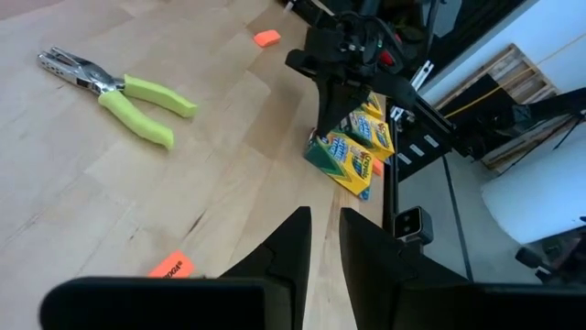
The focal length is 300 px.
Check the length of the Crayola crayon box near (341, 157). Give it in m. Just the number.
0.107
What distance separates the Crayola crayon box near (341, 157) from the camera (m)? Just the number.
0.416
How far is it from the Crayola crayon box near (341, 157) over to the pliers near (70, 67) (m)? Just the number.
0.316
